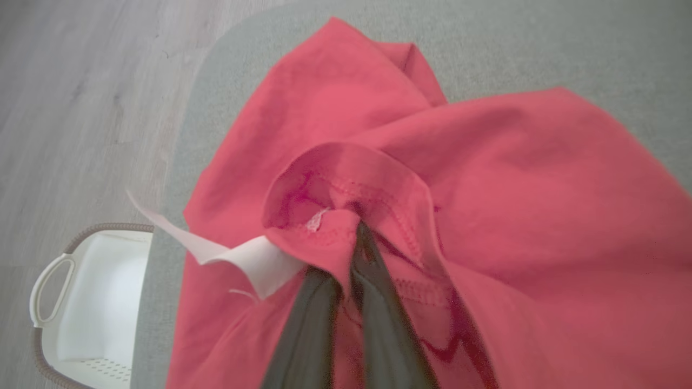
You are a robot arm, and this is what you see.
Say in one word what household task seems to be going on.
Laundry
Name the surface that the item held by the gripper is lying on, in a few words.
A grey-green fabric surface
Which sits further from the lens, the spot at pixel (218, 21) or the spot at pixel (600, 22)?
The spot at pixel (218, 21)
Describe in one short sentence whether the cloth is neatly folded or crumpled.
The cloth is crumpled and bunched up.
What's the depth to the spot at pixel (81, 264) (mm)?
Around 434 mm
What's the range from the camera to the white basket @ (91, 302) (mm)?
Around 430 mm
From where this photo was taken, how far away is the spot at pixel (65, 138) (mm)?
Around 732 mm
